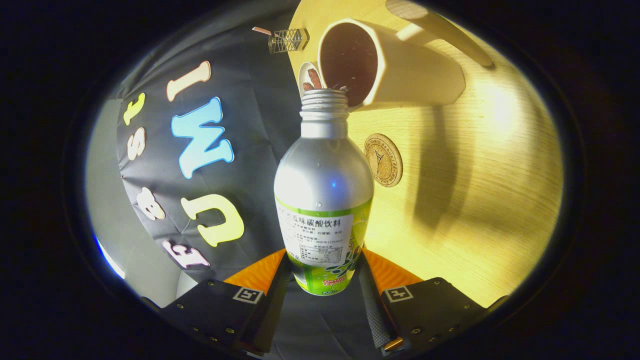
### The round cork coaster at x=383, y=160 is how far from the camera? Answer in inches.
Approx. 9.2 in

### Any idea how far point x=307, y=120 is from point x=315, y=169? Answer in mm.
Approx. 32 mm

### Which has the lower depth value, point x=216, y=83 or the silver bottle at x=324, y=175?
The silver bottle at x=324, y=175

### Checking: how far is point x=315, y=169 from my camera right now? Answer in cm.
Approx. 7.7 cm

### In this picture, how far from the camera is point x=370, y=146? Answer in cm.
Approx. 25.2 cm

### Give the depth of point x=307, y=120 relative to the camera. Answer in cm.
Approx. 8.1 cm

